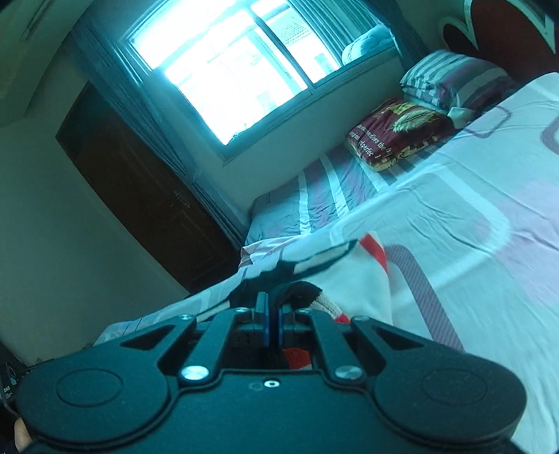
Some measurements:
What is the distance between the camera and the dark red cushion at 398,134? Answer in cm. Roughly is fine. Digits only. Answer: 104
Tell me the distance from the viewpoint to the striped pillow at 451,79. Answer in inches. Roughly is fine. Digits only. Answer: 35
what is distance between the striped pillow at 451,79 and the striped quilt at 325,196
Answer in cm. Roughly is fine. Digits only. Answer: 94
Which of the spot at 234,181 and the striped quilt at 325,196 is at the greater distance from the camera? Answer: spot at 234,181
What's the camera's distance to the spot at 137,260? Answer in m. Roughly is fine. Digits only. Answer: 2.28
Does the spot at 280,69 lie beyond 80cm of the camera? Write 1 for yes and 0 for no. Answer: 1
